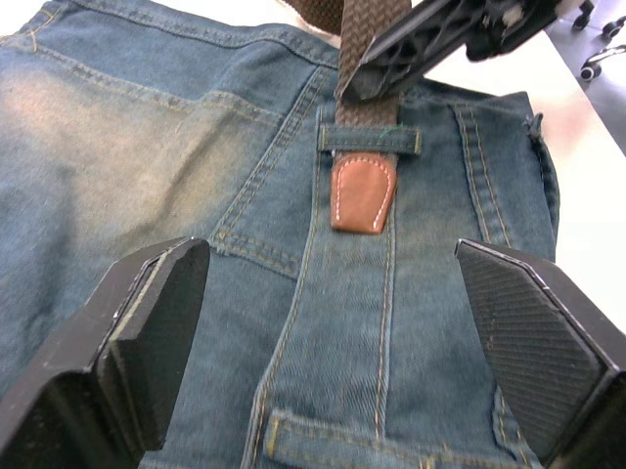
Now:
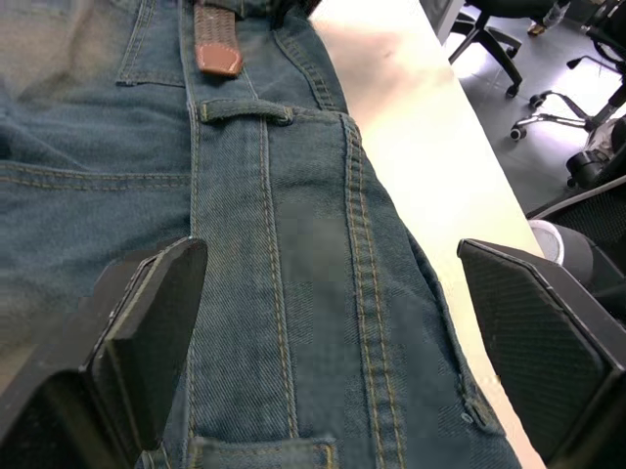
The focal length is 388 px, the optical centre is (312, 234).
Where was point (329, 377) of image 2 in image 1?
[434, 402]
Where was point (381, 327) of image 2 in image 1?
hidden
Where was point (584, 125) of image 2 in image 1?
out of view
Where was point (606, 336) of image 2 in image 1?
on the gripper
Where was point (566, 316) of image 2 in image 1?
on the gripper
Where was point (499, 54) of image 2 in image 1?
out of view
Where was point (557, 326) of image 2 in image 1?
on the gripper
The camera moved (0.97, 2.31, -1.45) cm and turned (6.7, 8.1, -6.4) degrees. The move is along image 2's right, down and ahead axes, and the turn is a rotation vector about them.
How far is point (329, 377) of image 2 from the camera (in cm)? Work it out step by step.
In image 1: (434, 402)
Lens distortion: small
Without the rotation = (434, 402) rotated by (-6.7, -8.1, 6.4) degrees = (359, 463)
Disparity in y = 463 - 377 = 86 px
Pixels from centre = 463 - 234 = 229 px
Depth = (focal length · move down - pixels from centre · move ahead) / disparity = (388 · 2.31 - 229 · (-1.45)) / 86 = (896.28 - (-332.05)) / 86 = 1228.33 / 86 = 14.3 cm
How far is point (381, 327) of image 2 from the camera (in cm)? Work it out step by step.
In image 1: hidden, so can't triangulate
Depth ≈ 15.5 cm
